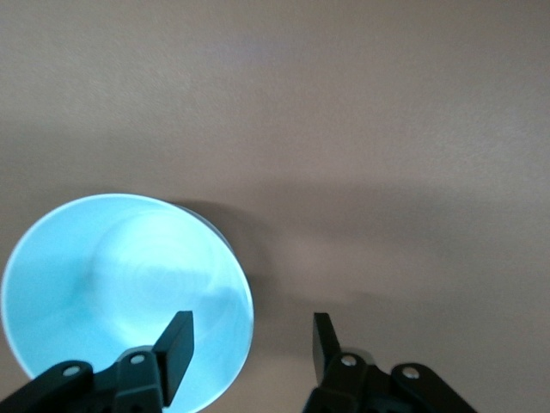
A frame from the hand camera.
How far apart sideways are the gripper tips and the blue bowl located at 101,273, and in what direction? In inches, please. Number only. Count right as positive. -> -3.6
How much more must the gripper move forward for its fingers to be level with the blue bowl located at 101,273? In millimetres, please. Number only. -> 34
